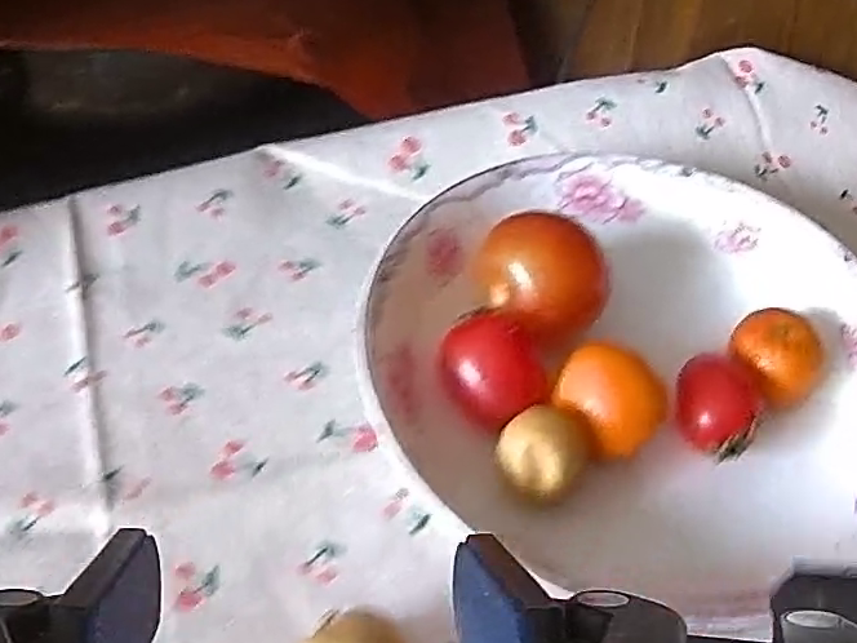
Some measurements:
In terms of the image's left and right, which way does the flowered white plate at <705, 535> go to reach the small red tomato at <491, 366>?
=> left
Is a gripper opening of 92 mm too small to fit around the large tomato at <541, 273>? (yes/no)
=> no
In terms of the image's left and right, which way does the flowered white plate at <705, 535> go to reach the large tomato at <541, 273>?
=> left
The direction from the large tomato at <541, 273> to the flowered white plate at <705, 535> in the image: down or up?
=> down
